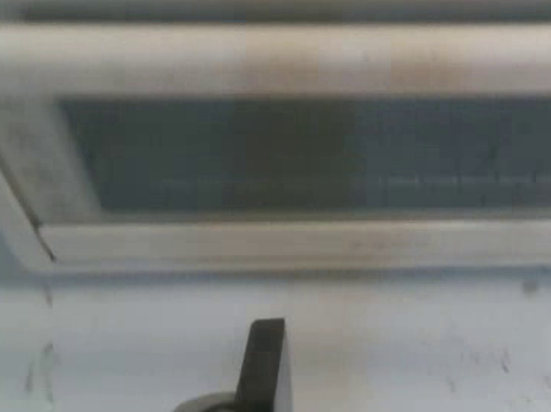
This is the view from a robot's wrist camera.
### Give the depth of pixel (417,11) relative to the camera. In inches, please. Tell me briefly.
Around 14 inches.

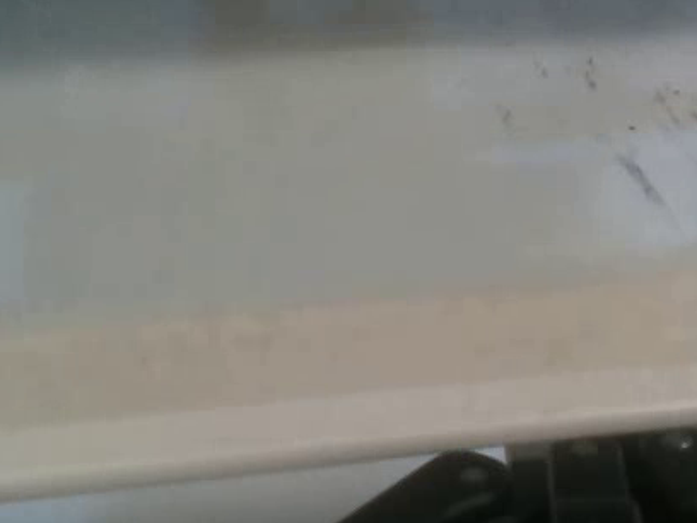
### Give the depth of pixel (140,122) relative to the camera. In inches, please. Tell me briefly.
Around 14 inches.

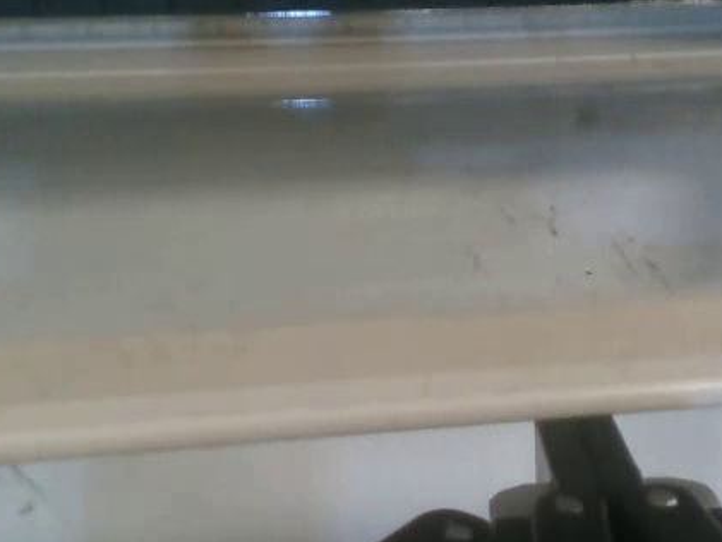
### Give the depth of pixel (35,328) relative to the camera. In inches, please. Tell me briefly.
Around 15 inches.

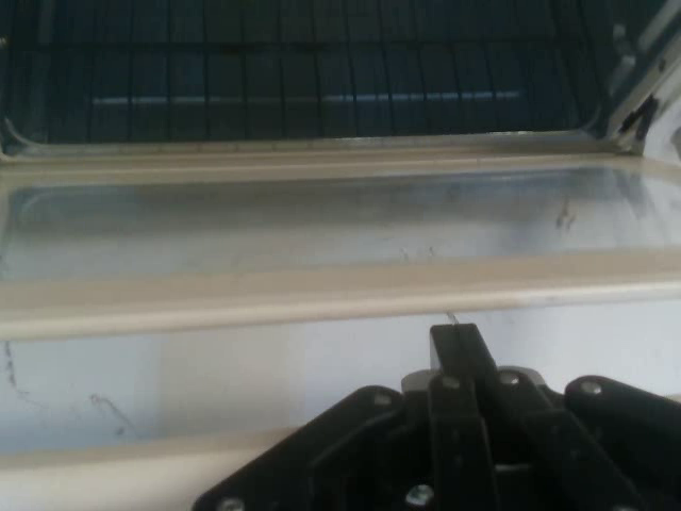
### Give the depth of pixel (85,250) relative to the camera. In inches, please. Tell me briefly.
Around 16 inches.

